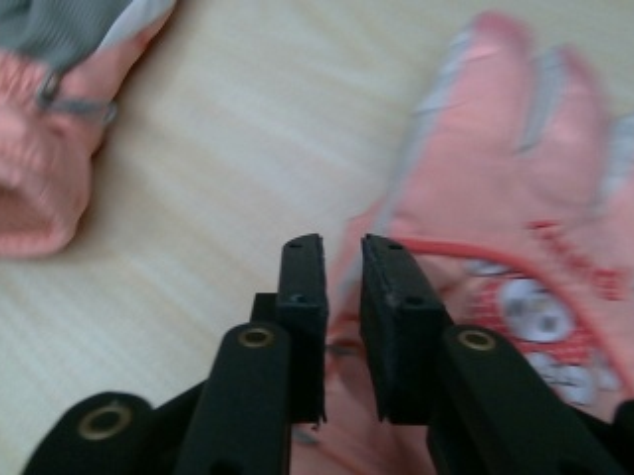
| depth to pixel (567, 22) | 0.19m |
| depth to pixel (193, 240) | 0.17m |
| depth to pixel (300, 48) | 0.20m |
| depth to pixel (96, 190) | 0.18m |
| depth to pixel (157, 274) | 0.16m |
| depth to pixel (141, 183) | 0.18m |
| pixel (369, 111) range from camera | 0.18m |
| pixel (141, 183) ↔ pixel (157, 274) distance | 0.04m |
